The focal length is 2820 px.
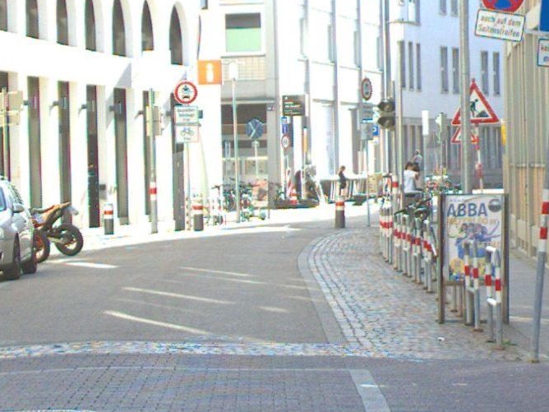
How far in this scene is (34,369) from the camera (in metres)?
21.4

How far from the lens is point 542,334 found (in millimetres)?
25865

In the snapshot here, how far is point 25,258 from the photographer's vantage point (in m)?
39.7

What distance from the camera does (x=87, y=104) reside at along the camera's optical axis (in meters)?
75.5

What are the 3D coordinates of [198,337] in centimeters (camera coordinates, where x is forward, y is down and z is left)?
(2492, 116, 67)

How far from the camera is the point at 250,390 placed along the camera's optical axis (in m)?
19.2

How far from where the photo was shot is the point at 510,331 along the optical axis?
2624 centimetres

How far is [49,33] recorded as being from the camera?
68.0m

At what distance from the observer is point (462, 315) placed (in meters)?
28.9

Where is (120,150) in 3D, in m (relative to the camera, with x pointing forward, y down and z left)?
(79.45, -1.57, 4.35)

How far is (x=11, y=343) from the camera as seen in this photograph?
24674mm

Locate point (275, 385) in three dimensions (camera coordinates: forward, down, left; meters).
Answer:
(19.52, 1.23, -0.01)
